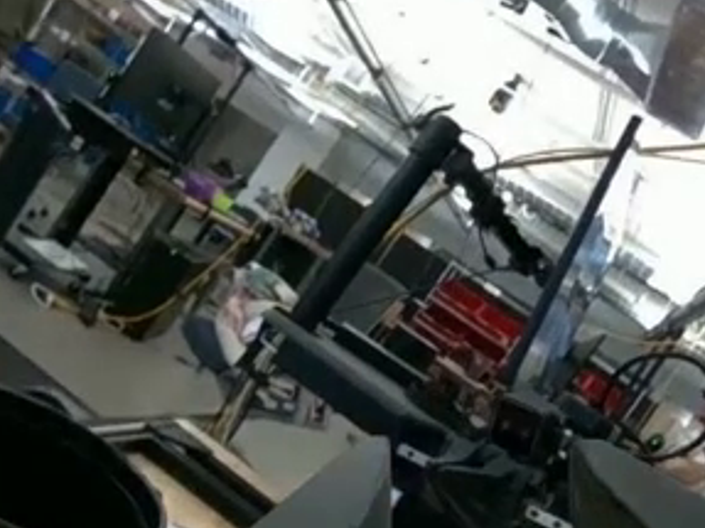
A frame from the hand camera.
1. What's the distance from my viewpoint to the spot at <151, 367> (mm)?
4373 mm
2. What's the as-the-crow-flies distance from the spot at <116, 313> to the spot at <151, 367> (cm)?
42.3 cm
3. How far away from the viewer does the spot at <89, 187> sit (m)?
4.840 m
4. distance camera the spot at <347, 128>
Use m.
5.006 m
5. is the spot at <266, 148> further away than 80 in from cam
Yes
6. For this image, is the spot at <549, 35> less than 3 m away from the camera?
No
